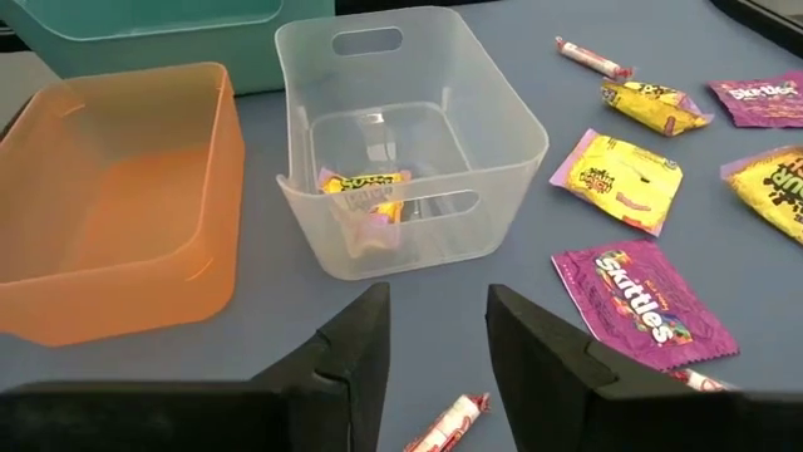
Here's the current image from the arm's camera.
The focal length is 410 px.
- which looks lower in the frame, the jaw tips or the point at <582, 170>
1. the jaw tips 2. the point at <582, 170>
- 1. the jaw tips
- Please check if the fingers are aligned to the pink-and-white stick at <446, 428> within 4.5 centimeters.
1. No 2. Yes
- 1. No
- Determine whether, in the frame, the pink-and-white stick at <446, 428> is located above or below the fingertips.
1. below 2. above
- 1. below
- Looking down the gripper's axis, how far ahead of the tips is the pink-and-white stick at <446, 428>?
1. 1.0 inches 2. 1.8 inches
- 2. 1.8 inches
